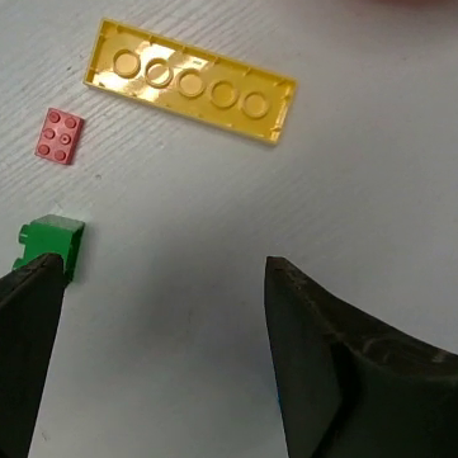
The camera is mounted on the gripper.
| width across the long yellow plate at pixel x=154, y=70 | 31 millimeters |
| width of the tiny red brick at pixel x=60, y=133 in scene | 17 millimeters |
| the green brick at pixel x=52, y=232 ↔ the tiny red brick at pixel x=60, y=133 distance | 50 millimeters |
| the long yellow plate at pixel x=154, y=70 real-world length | 95 millimeters |
